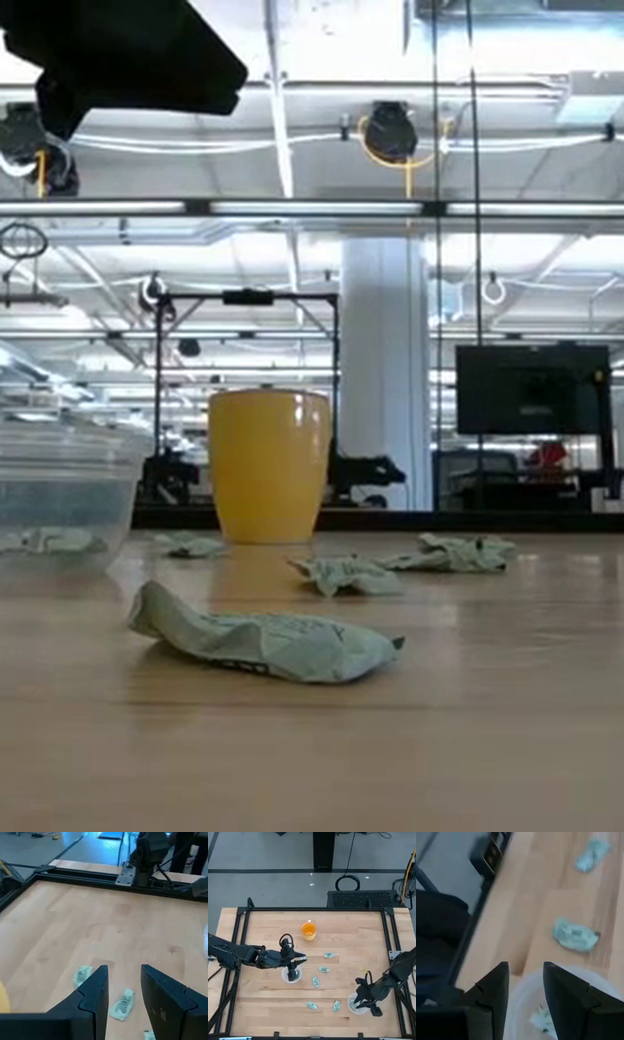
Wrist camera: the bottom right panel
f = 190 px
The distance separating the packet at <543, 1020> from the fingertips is 12.1 cm.
